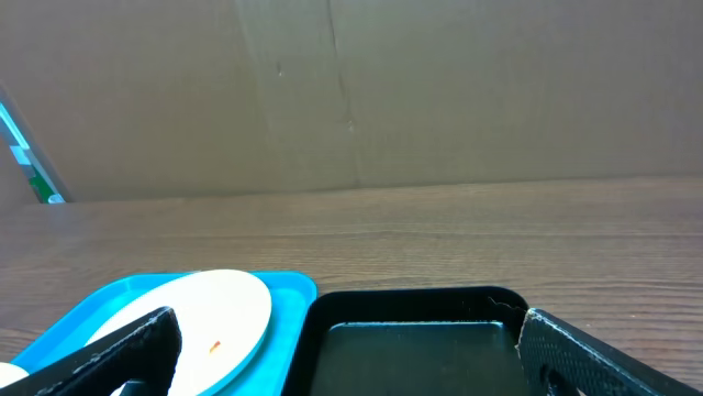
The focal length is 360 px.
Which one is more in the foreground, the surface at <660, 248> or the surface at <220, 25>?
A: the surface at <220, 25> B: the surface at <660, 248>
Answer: B
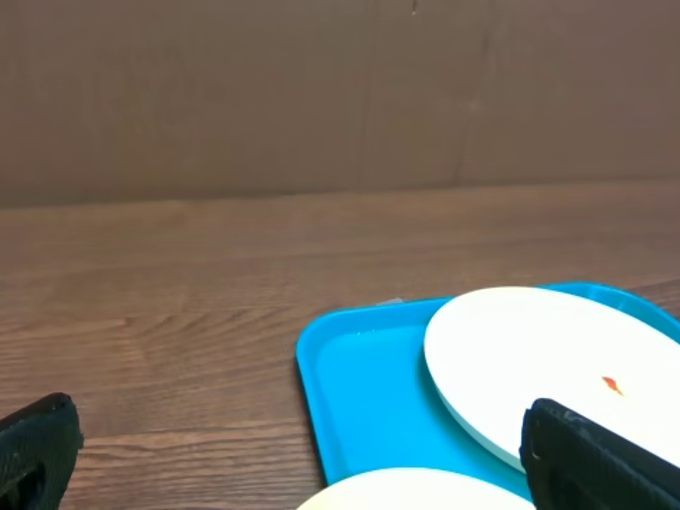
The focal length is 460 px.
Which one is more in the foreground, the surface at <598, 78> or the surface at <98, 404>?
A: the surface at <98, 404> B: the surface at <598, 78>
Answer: A
